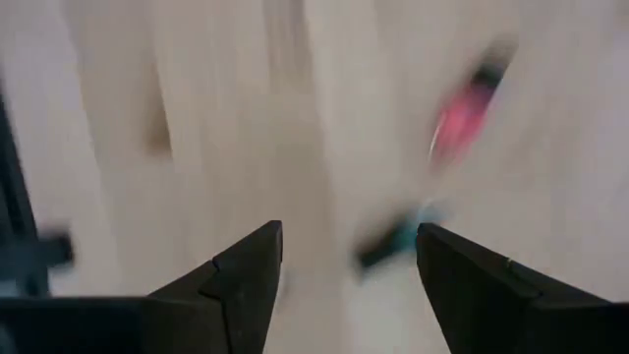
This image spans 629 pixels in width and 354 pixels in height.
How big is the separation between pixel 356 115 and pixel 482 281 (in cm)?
13.8

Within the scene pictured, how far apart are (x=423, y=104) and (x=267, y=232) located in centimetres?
14.1

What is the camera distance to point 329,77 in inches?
7.51

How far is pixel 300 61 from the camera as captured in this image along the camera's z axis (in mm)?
190

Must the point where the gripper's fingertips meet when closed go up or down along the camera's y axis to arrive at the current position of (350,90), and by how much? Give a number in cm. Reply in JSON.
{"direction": "up", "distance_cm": 7.1}

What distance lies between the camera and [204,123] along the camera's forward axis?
0.192 meters

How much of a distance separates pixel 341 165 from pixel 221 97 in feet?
0.272

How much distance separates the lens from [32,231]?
0.627 ft

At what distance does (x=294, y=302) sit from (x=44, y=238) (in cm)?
15.9

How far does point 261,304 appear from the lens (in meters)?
0.081

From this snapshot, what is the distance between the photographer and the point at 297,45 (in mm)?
189

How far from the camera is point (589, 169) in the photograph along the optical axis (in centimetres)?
19.9

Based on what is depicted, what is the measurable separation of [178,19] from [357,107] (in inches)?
4.63

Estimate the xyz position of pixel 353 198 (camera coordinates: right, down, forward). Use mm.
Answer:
(23, 12, 197)

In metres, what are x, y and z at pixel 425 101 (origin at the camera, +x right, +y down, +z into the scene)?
(0.066, -0.047, 0.193)

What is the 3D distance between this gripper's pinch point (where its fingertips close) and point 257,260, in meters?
0.040

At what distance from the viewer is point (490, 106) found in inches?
7.64

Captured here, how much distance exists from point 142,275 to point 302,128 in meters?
0.136

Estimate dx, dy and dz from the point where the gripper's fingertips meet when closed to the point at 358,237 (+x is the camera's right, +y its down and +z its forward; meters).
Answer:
(0.016, 0.018, 0.091)

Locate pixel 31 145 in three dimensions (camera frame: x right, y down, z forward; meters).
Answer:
(-0.172, -0.021, 0.191)

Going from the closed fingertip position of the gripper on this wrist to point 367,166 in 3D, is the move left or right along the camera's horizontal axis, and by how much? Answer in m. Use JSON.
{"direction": "right", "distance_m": 0.021}

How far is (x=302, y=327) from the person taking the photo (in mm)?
204
